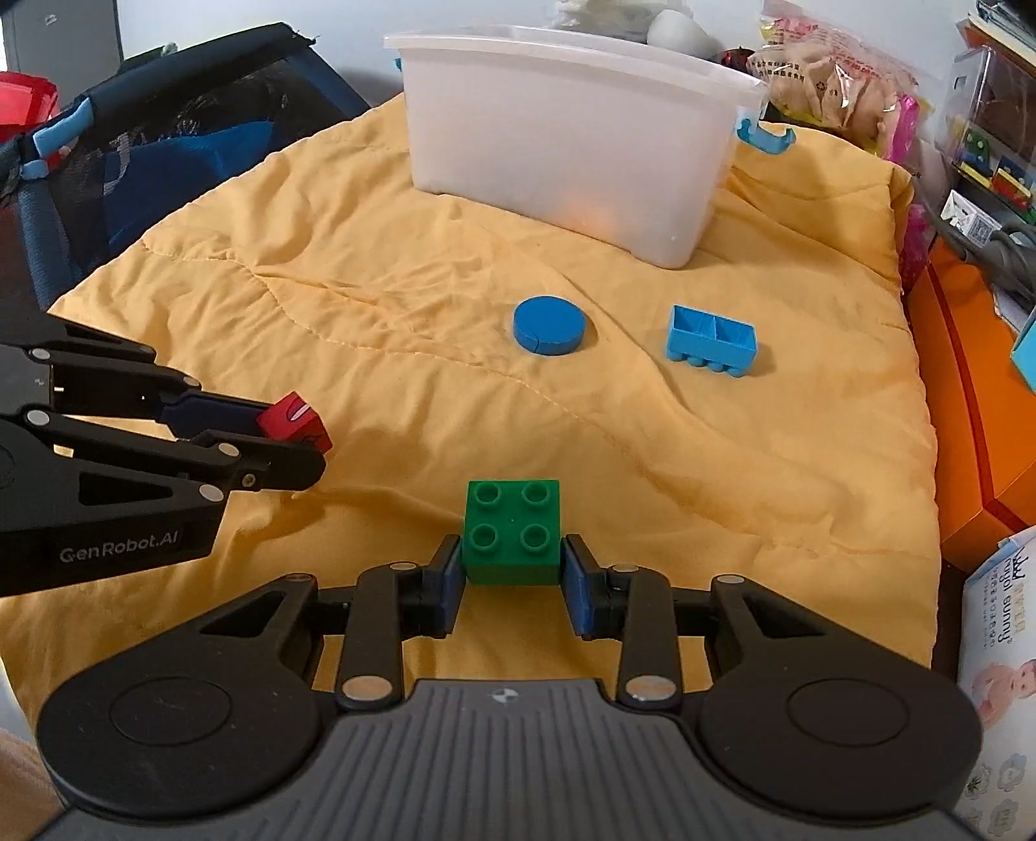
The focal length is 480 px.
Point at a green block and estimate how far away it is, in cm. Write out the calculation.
Position in the image: (512, 521)
Edge pixels: (511, 481), (511, 585)
Size in the image = 585 − 481 = 104 px
Physical size ≈ 3.1 cm
Depth = focal length × physical size ÷ size in the image = 480 × 3.1 ÷ 104 = 14.3 cm
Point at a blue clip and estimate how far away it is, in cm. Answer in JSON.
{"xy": [750, 132], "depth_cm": 23.2}
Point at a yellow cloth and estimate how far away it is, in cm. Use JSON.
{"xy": [361, 293], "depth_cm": 27.0}
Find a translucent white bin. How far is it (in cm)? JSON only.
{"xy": [606, 138], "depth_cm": 26.1}
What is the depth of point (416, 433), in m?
0.212
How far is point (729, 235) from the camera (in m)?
0.348
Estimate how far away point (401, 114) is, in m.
0.430
